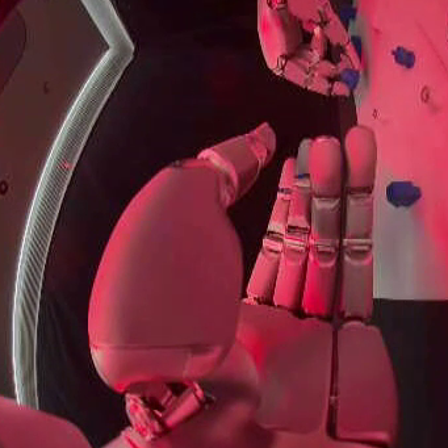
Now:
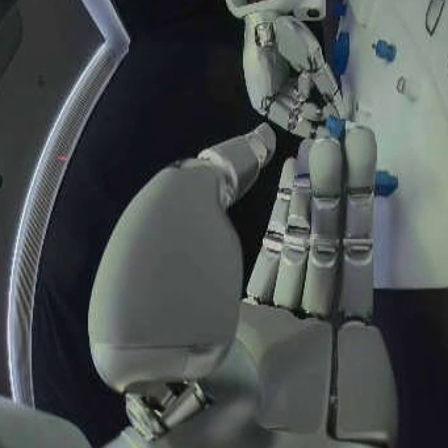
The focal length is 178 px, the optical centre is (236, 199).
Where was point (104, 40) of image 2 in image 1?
[108, 47]
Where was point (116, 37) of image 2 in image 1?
[120, 44]
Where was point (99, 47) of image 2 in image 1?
[103, 55]
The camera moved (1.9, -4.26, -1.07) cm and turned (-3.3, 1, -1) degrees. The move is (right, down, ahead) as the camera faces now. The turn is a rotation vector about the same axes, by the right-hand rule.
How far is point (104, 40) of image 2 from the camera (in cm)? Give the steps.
Same point in image 1: (108, 47)
Lens distortion: too large to triangulate
Depth ≈ 96.4 cm
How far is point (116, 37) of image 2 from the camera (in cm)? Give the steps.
Same point in image 1: (120, 44)
Lens distortion: too large to triangulate
Depth ≈ 101.2 cm
